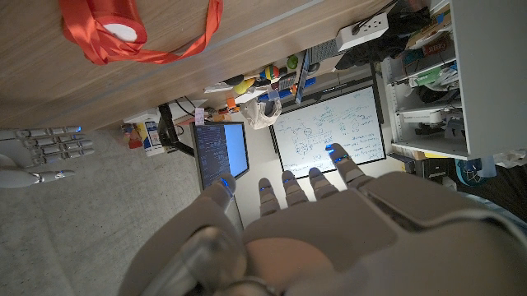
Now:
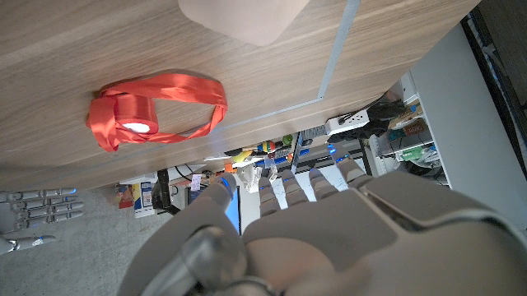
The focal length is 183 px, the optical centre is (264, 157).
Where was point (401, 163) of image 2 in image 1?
[414, 89]
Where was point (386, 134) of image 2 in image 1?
[402, 56]
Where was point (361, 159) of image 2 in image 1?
[370, 87]
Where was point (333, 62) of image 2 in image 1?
out of view
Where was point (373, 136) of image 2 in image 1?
[387, 60]
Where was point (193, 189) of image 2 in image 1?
[197, 123]
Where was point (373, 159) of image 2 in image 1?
[384, 88]
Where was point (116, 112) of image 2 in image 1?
[91, 6]
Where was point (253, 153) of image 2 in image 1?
[255, 82]
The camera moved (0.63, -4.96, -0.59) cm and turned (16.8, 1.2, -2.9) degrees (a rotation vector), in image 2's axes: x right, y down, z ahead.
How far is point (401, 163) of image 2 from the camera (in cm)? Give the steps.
Same point in image 1: (414, 89)
Lens distortion: small, but non-square pixels can throw off triangulation
Depth ≈ 205.1 cm
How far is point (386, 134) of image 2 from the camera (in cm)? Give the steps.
Same point in image 1: (402, 56)
Lens distortion: small, but non-square pixels can throw off triangulation
Depth ≈ 215.9 cm
